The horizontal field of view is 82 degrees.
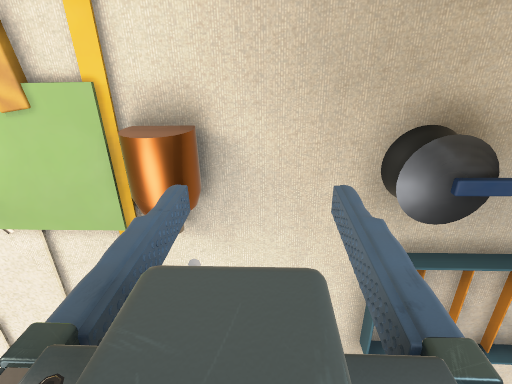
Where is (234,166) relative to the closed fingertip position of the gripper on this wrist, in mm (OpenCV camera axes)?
(-23, -29, 123)

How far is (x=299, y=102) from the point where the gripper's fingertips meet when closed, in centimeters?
13.1

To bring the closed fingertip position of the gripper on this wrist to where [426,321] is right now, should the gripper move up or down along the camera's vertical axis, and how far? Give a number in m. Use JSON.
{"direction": "down", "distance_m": 0.030}

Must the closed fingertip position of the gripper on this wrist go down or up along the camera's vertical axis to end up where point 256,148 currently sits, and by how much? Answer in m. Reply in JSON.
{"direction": "up", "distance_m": 0.045}

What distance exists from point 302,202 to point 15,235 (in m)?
0.327

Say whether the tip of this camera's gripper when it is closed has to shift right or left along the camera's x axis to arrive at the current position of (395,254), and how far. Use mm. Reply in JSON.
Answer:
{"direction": "right", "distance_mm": 47}

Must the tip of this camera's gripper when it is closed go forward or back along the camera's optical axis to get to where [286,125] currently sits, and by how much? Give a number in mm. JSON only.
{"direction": "forward", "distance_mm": 104}

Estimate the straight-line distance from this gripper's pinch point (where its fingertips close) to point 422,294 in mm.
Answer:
98

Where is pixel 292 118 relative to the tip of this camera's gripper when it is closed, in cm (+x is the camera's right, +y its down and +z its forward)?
(3.1, -7.1, 10.1)

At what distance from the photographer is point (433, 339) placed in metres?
0.071

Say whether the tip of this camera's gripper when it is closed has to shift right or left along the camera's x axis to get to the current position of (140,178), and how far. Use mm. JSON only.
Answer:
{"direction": "left", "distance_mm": 100}

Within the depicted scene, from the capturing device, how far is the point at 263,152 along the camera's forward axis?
28.4cm

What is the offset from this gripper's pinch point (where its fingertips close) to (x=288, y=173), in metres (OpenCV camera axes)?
(0.030, -0.022, 0.123)

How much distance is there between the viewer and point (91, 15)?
0.783ft

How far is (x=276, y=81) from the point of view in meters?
0.257

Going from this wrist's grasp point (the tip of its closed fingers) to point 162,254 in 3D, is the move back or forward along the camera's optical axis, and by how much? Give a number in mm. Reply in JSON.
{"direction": "back", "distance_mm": 40}

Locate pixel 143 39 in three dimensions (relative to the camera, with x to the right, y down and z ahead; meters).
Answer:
(-0.094, -0.128, 0.248)

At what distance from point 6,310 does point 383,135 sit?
50.6 centimetres

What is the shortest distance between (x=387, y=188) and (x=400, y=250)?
7.96 inches

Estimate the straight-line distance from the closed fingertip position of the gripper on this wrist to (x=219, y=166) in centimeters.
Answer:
13.2
